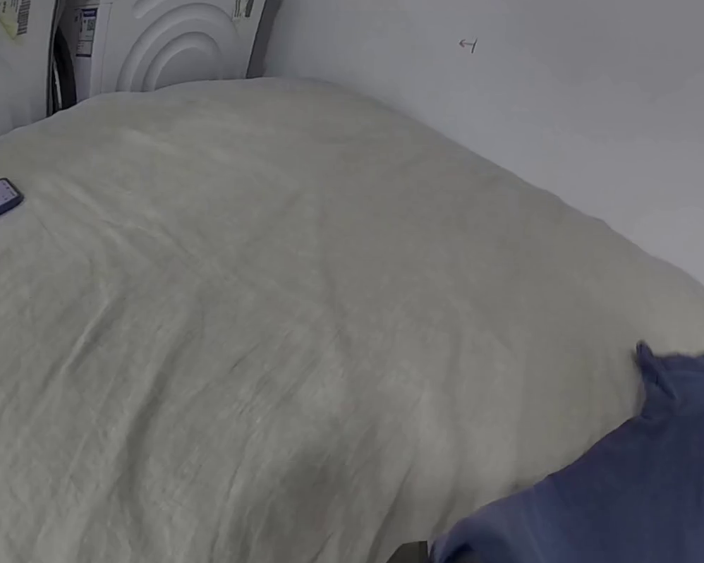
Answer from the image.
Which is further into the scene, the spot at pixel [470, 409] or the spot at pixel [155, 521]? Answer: spot at pixel [470, 409]
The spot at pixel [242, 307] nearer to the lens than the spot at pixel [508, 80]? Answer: Yes
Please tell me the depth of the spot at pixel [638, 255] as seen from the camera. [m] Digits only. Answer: 0.795
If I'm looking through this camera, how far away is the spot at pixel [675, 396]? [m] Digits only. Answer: 0.314
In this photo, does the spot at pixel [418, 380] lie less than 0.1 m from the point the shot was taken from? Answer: No
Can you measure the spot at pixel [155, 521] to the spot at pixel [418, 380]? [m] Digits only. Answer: 0.208
